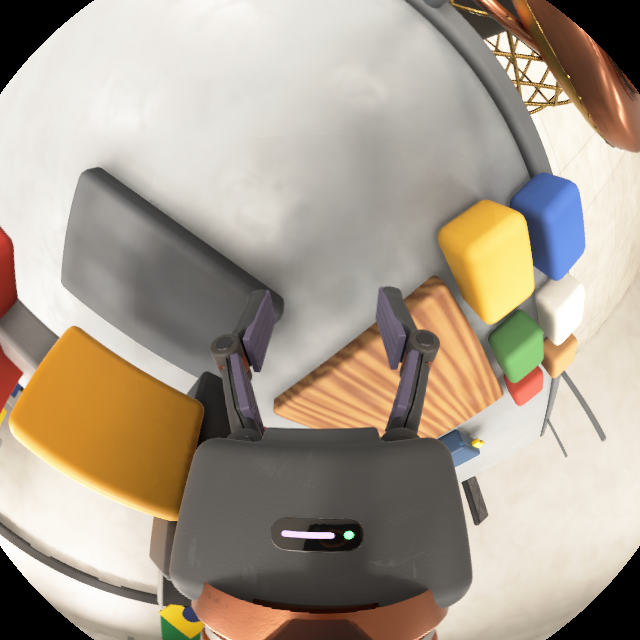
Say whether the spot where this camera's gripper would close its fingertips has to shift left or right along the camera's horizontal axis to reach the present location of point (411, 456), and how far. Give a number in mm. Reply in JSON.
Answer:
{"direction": "right", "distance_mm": 19}

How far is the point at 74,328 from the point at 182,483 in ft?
0.264

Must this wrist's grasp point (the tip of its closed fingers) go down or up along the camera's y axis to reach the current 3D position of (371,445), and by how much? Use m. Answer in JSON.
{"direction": "down", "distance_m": 0.035}

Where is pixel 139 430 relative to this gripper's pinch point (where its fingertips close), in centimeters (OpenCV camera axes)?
(-7.3, 4.6, -7.1)

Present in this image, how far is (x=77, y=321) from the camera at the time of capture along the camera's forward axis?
17.0cm

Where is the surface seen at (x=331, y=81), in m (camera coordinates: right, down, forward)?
(0.007, -0.142, 0.089)

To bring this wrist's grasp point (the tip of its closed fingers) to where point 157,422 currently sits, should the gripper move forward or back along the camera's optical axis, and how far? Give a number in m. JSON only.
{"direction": "back", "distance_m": 0.062}

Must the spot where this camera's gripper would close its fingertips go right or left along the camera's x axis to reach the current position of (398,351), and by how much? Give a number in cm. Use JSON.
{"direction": "right", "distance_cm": 3.4}

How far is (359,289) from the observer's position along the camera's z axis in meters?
0.181

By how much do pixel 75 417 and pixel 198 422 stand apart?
56mm

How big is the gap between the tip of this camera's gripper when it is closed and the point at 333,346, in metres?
0.085

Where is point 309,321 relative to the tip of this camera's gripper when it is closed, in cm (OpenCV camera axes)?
(-1.1, 0.4, 6.0)

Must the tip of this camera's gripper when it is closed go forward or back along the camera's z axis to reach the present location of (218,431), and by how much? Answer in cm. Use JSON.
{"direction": "back", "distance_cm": 2.9}

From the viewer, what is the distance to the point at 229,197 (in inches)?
5.13

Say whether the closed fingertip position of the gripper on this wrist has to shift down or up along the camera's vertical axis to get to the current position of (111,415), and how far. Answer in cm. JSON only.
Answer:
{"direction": "down", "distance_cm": 3.9}

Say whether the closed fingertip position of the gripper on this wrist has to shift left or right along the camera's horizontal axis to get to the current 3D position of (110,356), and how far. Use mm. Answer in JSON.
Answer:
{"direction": "left", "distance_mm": 93}

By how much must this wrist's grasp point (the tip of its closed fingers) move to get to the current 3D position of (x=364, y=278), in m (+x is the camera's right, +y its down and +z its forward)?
(0.031, -0.028, 0.039)

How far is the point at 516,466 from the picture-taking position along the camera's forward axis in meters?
2.091

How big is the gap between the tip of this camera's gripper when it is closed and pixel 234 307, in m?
0.067

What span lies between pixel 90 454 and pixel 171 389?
0.050 meters
